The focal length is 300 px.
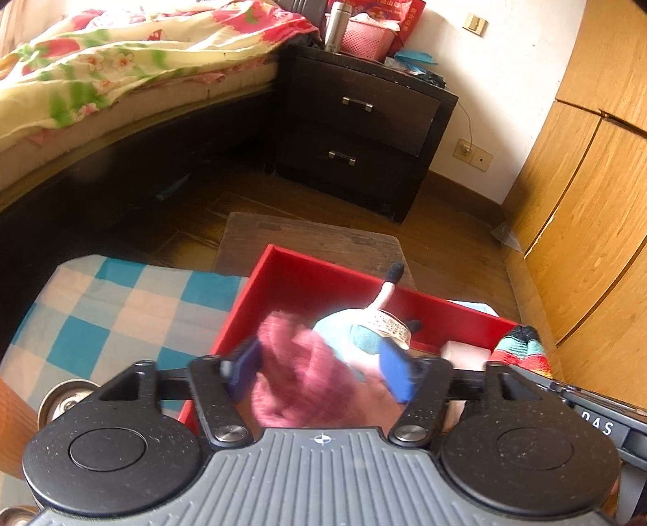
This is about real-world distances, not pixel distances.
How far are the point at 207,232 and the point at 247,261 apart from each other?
448 mm

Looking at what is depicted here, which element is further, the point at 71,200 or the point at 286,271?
the point at 71,200

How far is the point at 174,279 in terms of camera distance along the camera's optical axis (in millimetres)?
294

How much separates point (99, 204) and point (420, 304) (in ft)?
1.639

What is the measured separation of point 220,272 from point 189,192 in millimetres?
652

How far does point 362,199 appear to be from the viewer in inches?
39.93

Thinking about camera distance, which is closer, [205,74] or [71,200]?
[71,200]

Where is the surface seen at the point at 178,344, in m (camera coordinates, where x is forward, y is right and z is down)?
(0.243, -0.130, 0.072)

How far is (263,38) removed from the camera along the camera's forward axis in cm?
66.0

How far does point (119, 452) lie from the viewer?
47mm

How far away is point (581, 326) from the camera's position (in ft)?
1.692

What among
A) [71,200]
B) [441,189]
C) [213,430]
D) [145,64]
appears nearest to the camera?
[213,430]

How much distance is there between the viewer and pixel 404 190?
94.8 centimetres

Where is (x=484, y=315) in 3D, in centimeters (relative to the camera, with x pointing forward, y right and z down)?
(27.1, 16.1, 5.1)

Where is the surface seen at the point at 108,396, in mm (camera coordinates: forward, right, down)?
(70, -66, 40)

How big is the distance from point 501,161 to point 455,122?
0.267 metres

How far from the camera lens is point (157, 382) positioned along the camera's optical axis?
3.10 inches

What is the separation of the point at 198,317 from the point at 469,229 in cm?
117.4

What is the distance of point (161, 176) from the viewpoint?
551 millimetres

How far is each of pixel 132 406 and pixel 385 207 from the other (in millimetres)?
1004

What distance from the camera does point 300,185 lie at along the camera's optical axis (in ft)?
3.418

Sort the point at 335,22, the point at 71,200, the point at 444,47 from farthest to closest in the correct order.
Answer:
the point at 444,47, the point at 335,22, the point at 71,200

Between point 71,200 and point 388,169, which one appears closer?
point 71,200
